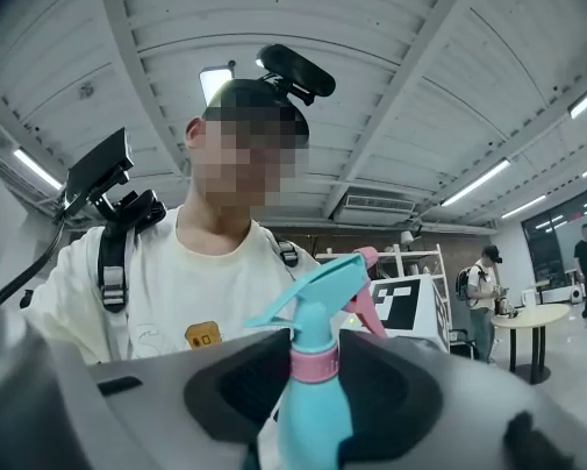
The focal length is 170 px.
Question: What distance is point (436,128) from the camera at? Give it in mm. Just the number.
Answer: 1475

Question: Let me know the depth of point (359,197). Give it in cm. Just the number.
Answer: 258.6

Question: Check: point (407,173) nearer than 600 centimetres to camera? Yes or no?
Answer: Yes

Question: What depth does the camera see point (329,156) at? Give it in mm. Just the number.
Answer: 2105

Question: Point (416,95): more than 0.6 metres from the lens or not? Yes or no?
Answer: Yes

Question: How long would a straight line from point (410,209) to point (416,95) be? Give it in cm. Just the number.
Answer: 200.3

